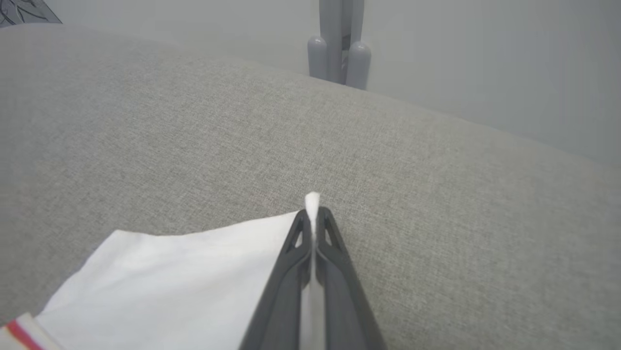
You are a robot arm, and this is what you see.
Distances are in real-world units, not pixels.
Input: Give me the direct distance from the spot at pixel (x=114, y=88) to the spot at pixel (x=49, y=271).
Output: 16.2 cm
Input: Please compute the straight-line distance between the spot at pixel (x=107, y=118) and the spot at pixel (x=342, y=154).
Output: 19.1 cm
Input: Estimate the camera's range to the spot at pixel (x=107, y=118).
Output: 19.0 cm
